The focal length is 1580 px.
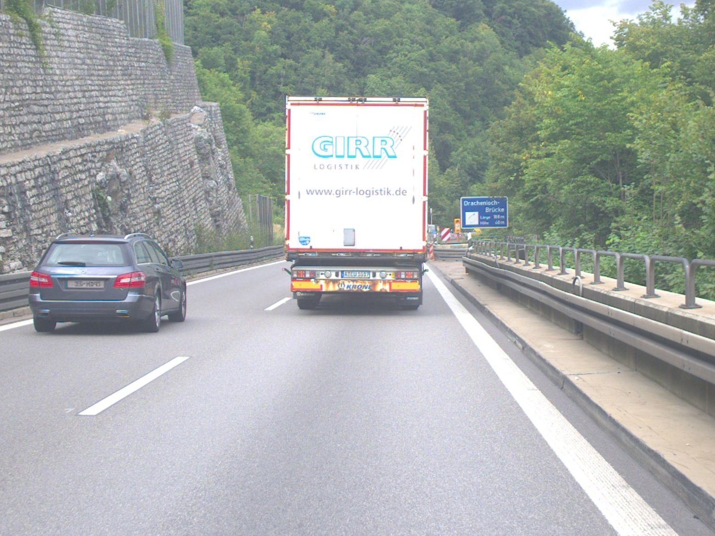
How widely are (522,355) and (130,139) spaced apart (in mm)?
29229

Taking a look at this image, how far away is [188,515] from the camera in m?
8.44

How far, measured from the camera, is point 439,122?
27437 millimetres

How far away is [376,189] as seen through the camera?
27416mm

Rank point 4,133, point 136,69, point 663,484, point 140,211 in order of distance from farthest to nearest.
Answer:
point 136,69 > point 140,211 > point 4,133 > point 663,484

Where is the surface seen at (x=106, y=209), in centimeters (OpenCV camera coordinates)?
(-645, -148, 4061)

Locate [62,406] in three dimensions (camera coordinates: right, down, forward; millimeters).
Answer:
(-2526, 1180, 13542)

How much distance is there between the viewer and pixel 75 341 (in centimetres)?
2142

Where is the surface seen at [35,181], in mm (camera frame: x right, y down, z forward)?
(-6814, -1830, 33489)

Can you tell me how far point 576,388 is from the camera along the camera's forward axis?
15.2m

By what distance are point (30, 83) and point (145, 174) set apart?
9945 mm

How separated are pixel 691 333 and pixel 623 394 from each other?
1.69 m

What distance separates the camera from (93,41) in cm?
4814

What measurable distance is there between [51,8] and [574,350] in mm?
28826

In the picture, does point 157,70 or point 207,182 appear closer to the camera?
point 157,70

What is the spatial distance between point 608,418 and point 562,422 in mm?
377

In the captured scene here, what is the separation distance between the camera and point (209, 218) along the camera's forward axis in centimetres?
6365

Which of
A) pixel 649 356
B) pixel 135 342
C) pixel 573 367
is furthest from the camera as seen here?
pixel 135 342

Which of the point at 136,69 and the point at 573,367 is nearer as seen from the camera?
the point at 573,367

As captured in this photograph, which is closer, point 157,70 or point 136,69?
point 136,69

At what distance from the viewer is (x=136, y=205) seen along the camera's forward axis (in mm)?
44935

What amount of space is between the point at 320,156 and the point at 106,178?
15212 mm

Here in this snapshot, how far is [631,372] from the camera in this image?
15230mm
